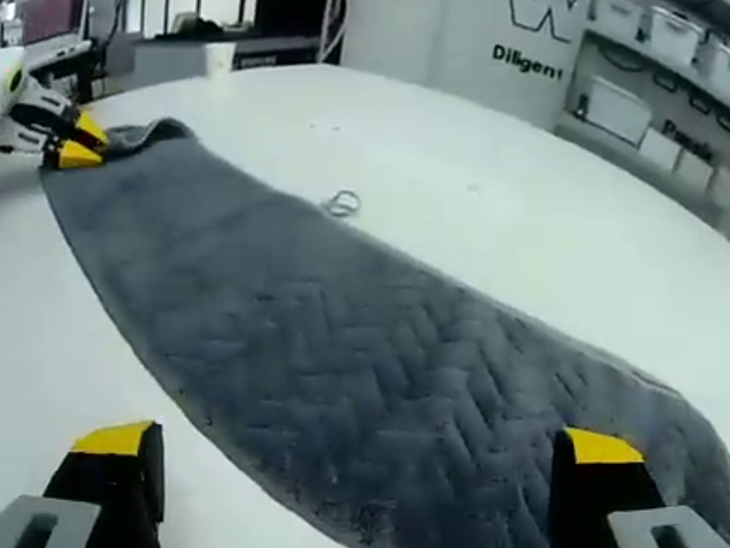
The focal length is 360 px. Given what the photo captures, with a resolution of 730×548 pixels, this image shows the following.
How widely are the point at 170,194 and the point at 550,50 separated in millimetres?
2590

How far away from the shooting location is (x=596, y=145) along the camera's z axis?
5.607ft

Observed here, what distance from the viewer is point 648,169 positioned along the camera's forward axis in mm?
1557

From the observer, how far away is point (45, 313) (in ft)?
0.507

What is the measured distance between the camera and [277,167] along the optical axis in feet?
1.124

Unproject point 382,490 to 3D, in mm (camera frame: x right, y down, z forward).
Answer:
(8, 87, 127)

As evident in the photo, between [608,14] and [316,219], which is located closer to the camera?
[316,219]

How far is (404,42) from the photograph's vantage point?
89.74 inches

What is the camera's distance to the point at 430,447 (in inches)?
5.71

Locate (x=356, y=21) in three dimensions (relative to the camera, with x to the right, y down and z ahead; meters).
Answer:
(-0.042, -1.925, 2.289)

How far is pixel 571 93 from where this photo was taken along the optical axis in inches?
72.71

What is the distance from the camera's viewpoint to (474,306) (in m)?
0.223

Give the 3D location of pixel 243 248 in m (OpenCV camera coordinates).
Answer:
(-0.080, -0.017, 0.230)

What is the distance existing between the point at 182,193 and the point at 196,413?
0.203 m

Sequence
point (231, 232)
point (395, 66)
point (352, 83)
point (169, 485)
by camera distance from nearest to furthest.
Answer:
point (169, 485) < point (231, 232) < point (352, 83) < point (395, 66)

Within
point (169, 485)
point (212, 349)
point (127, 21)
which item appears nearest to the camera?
point (169, 485)

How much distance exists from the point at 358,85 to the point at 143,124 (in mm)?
528

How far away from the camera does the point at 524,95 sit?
2147 mm

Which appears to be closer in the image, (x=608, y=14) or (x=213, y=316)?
(x=213, y=316)

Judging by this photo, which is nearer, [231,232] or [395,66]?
[231,232]

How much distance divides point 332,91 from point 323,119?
0.730ft

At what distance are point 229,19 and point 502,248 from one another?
480.1 centimetres

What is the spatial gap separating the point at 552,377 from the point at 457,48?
266.8 centimetres
